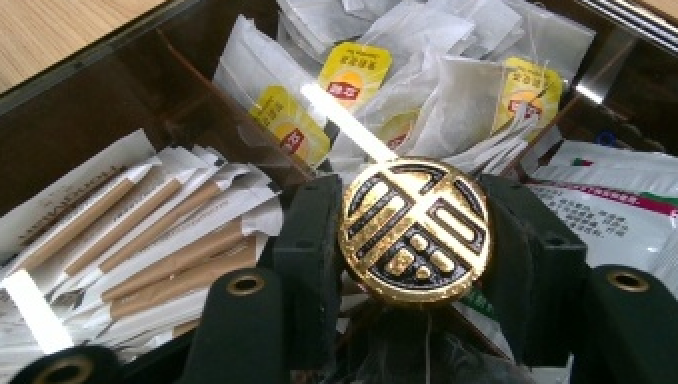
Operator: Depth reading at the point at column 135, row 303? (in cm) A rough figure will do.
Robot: Its depth is about 13cm.
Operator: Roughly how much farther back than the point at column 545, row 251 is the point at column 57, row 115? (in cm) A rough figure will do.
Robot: The point at column 57, row 115 is 8cm farther back.
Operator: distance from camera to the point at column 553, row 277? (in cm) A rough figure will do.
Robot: Looks like 7cm.
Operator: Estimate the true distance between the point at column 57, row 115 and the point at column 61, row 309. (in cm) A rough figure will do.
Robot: The distance is about 6cm.
